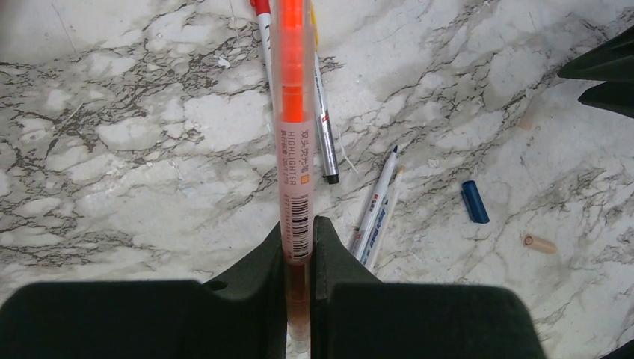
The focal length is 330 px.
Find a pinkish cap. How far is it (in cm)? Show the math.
Position in the image: (538, 243)
Edges: (523, 239), (557, 250)
Size in the image = sqrt((557 - 523)**2 + (250 - 239)**2) = 36 px
True size ~ 3.5 cm
Distance from the camera = focal length * true size / size in the image = 330 * 3.5 / 36 = 32.1 cm
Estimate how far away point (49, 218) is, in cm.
21.9
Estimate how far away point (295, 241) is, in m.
0.098
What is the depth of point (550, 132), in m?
0.320
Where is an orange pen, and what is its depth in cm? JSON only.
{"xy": [293, 112], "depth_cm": 7.7}
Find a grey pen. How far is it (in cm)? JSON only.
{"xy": [322, 126], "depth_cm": 25.4}
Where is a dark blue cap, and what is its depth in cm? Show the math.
Position in the image: (474, 202)
Edges: (465, 181), (481, 224)
Size in the image = sqrt((481 - 465)**2 + (224 - 181)**2) = 46 px
True size ~ 4.3 cm
Distance from the camera = focal length * true size / size in the image = 330 * 4.3 / 46 = 30.8 cm
